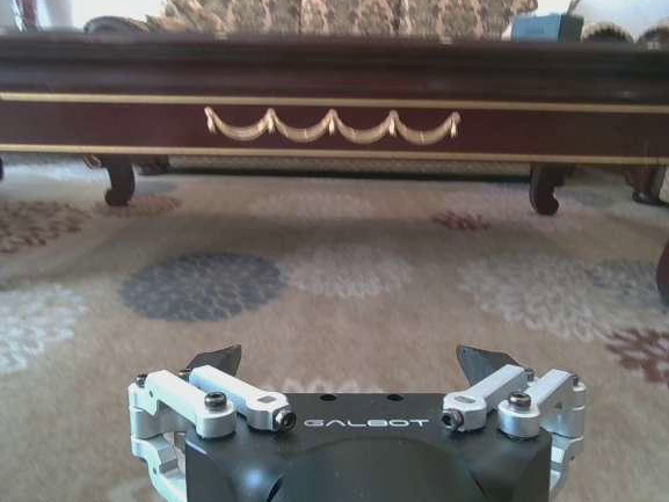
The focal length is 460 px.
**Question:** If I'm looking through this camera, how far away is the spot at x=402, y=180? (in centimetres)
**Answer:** 211.6 centimetres

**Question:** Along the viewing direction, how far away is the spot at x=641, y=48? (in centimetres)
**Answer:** 75.6 centimetres

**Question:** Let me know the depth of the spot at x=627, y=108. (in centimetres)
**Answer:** 81.1 centimetres

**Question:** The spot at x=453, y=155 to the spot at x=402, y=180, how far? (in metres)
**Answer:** 1.281 metres

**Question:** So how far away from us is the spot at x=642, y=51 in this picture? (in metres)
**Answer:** 0.751 metres

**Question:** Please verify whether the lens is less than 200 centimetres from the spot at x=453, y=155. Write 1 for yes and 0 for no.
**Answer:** 1

